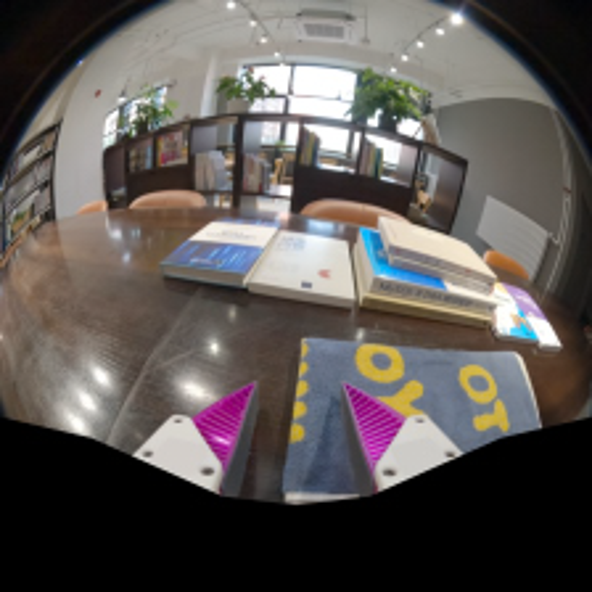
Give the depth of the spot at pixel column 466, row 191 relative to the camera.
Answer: 2.956 m
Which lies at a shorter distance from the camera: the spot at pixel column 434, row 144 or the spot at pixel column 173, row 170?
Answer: the spot at pixel column 434, row 144
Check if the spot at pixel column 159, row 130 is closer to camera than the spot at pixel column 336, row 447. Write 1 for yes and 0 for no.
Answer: 0
